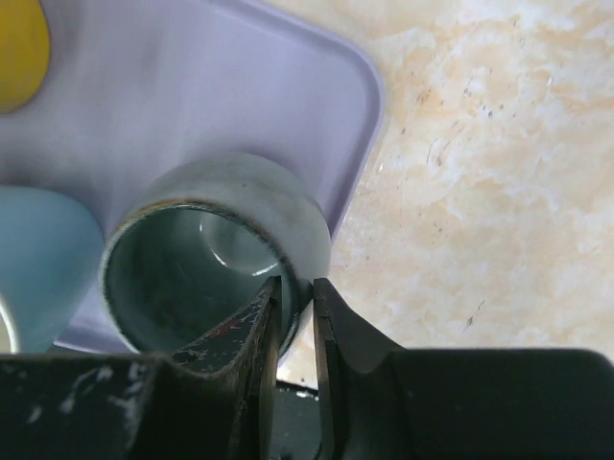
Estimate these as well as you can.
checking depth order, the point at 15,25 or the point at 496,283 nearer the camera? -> the point at 15,25
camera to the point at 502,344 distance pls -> 27.5 cm
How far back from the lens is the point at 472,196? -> 23.9 cm
